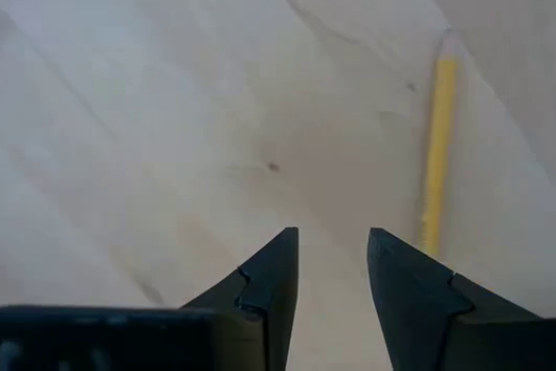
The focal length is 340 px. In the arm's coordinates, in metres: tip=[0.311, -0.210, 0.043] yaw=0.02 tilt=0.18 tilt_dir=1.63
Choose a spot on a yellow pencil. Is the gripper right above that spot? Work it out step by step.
Yellow pencil: pixel (439, 160)
Spot straight below the gripper: (318, 208)
Offset right in the picture ~ 0.055 m
Offset up in the picture ~ 0.022 m
Picture right, in the arm's axes = (cos(yaw), sin(yaw)) = (cos(0.02), sin(0.02)) = (1.000, 0.020)
Picture up, in the arm's axes = (-sin(yaw), cos(yaw)) = (-0.020, 1.000)
Move = offset right * picture right + offset up * picture up = 0.055 * (1.000, 0.020) + 0.022 * (-0.020, 1.000) = (0.055, 0.023) m
New position = tip + move = (0.311, -0.210) + (0.055, 0.023) = (0.366, -0.187) m
Length of the move = sqrt(0.055**2 + 0.023**2) = 0.060 m
Lined up (within 0.02 m)? 0.060 >= 0.02, so no
